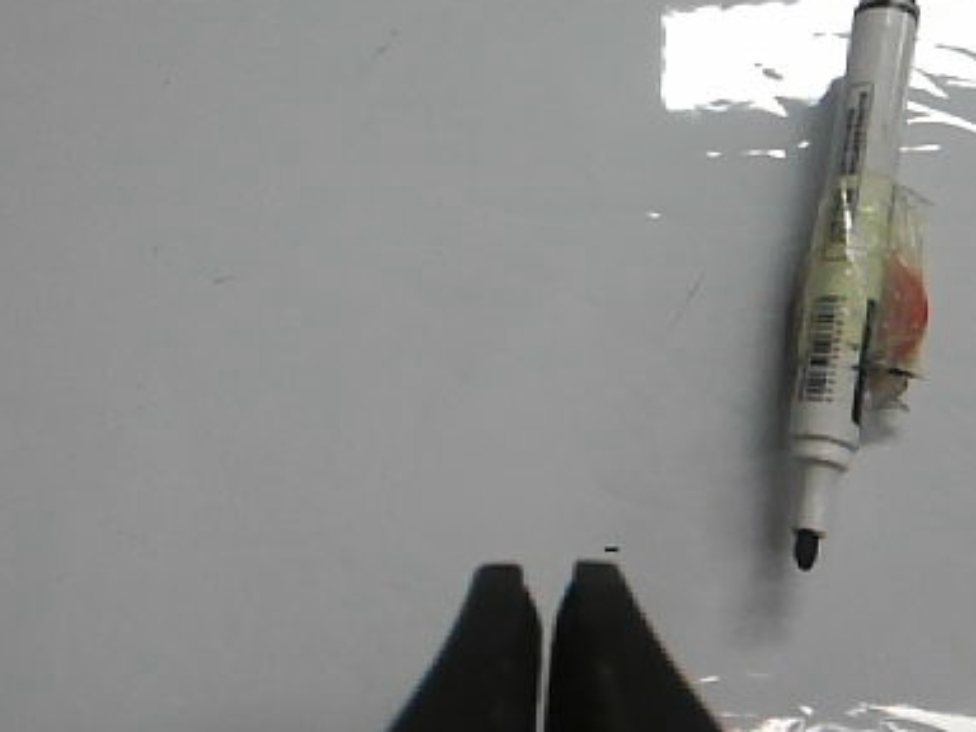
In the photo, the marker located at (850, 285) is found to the right of the gripper.
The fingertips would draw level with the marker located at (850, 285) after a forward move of 15.5 cm.
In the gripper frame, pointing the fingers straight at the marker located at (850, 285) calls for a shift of 6.8 cm right and 2.0 cm down.
